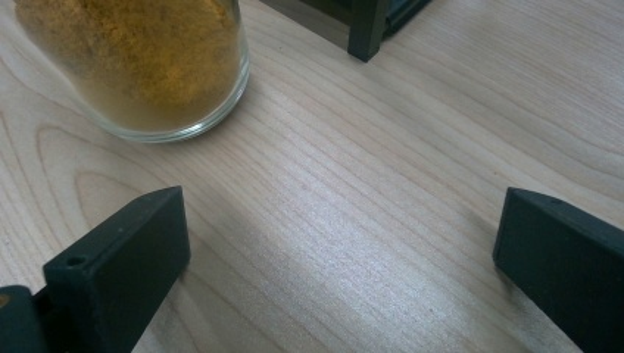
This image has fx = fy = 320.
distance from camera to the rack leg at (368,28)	2.5 inches.
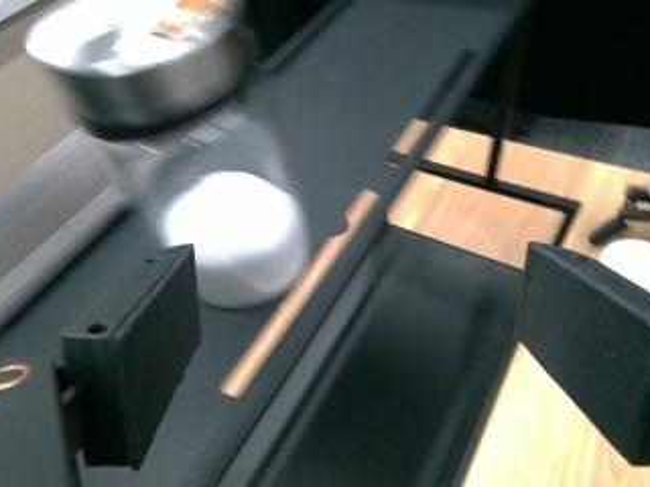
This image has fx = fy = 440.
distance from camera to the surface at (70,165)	81.2 inches.
